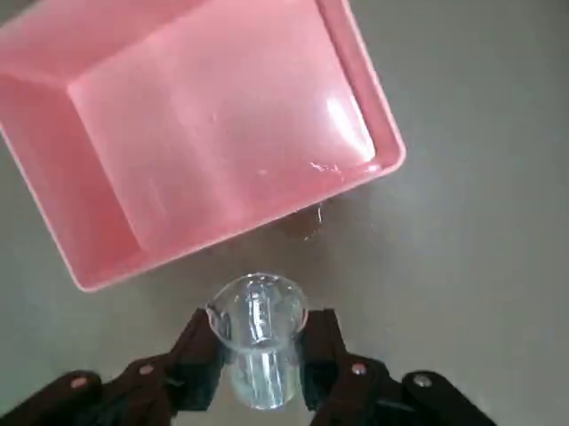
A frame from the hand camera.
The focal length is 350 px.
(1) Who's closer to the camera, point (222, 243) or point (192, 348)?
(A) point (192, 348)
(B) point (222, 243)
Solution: A
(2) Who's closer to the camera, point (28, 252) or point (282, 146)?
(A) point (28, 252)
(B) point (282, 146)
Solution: B
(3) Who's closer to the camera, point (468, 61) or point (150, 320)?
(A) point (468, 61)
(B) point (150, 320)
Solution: A
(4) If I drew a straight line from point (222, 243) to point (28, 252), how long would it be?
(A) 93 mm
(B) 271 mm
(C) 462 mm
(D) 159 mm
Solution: B
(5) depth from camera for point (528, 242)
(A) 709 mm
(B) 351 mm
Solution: B
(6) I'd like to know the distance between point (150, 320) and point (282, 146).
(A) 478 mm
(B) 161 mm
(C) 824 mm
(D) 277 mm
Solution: D
